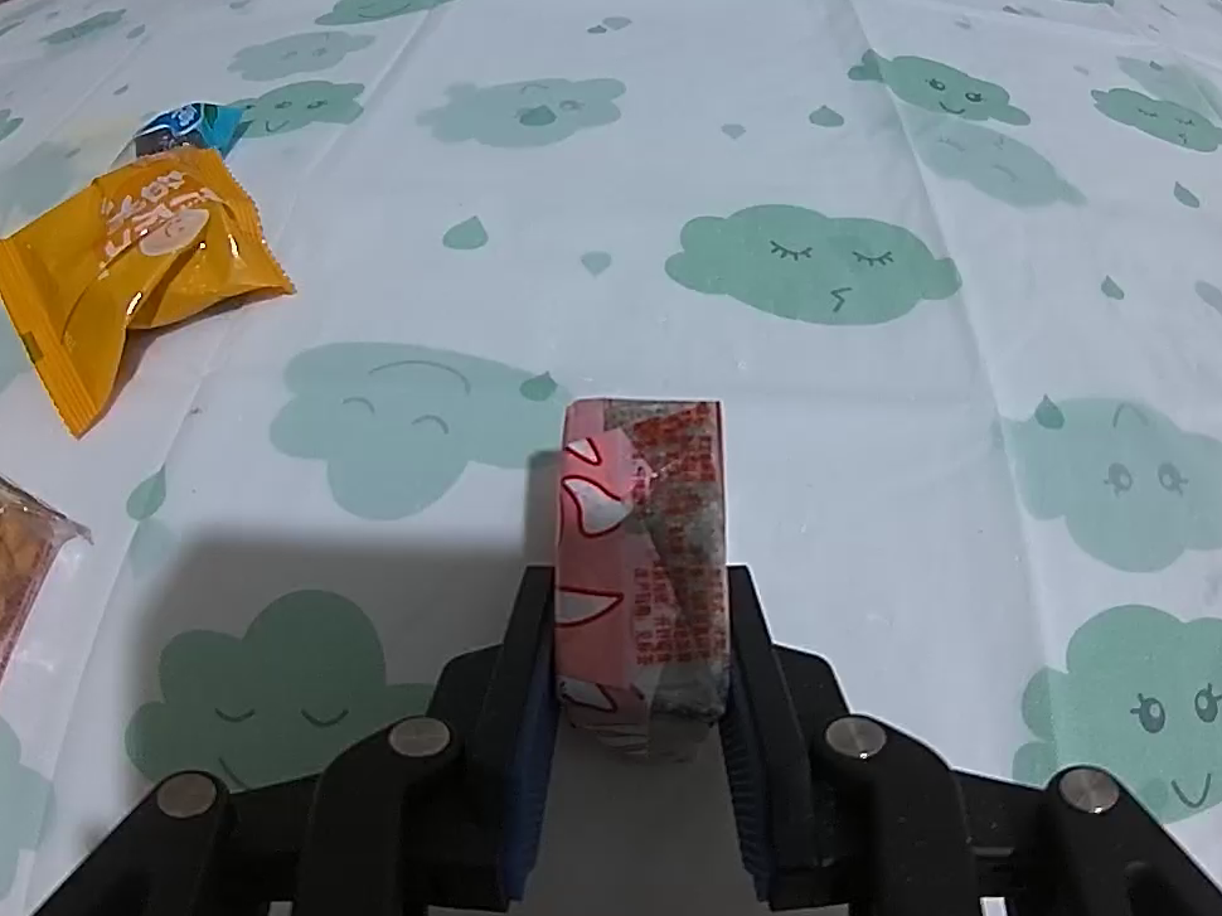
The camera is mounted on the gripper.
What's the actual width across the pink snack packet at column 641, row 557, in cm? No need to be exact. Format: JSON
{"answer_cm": 2}
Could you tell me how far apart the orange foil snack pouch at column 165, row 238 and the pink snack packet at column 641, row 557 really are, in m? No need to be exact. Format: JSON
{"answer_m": 0.14}
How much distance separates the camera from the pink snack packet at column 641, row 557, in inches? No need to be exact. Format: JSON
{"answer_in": 4}
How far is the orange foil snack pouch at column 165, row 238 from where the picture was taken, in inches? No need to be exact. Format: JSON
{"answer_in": 6}
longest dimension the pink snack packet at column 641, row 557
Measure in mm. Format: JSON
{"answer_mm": 54}
